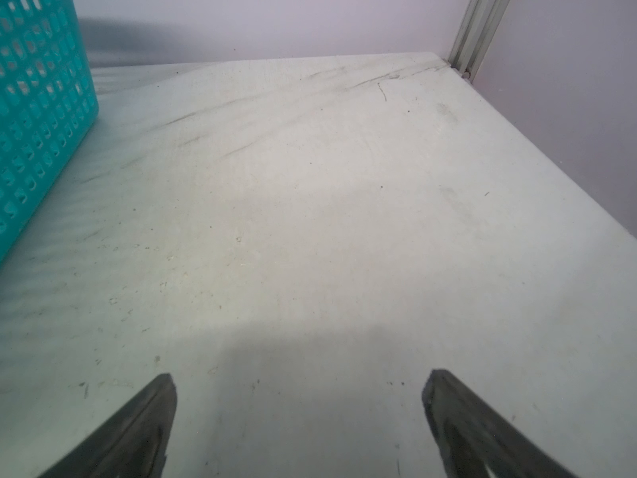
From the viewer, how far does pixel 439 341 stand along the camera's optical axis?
0.141m

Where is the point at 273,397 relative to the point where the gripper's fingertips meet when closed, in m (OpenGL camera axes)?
(-0.014, -0.017, -0.023)

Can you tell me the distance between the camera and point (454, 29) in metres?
0.371

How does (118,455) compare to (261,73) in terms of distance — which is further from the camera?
(261,73)

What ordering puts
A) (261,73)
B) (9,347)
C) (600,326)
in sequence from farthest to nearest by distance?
(261,73) → (600,326) → (9,347)

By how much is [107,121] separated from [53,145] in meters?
0.067

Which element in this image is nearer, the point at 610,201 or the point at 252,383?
the point at 252,383

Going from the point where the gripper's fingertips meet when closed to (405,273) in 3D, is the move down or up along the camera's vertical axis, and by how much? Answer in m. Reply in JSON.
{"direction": "up", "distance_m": 0.030}

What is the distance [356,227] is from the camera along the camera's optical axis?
179 mm

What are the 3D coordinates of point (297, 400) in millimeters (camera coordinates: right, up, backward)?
(-10, -67, -120)

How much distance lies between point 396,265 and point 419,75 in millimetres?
255

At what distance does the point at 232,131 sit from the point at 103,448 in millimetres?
216

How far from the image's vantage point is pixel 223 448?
107 mm

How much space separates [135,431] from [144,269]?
9.6 centimetres

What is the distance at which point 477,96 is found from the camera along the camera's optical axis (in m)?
0.294

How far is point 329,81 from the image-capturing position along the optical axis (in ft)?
0.968

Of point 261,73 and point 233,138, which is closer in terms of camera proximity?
point 233,138

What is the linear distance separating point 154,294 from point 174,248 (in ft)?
0.093

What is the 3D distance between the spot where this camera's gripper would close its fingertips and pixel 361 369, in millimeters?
44

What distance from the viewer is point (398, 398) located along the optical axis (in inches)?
4.90

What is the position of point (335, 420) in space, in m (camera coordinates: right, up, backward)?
(0.007, -0.073, -0.117)

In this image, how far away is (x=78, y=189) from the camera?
0.577 ft

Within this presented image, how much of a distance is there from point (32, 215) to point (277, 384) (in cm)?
18.6

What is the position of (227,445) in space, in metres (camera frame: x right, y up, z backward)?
(-0.038, -0.078, -0.108)

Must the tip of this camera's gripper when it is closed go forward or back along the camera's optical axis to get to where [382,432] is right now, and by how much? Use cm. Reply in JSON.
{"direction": "forward", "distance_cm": 2.1}

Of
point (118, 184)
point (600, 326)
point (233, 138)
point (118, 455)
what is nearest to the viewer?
point (118, 455)

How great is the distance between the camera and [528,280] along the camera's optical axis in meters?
0.167
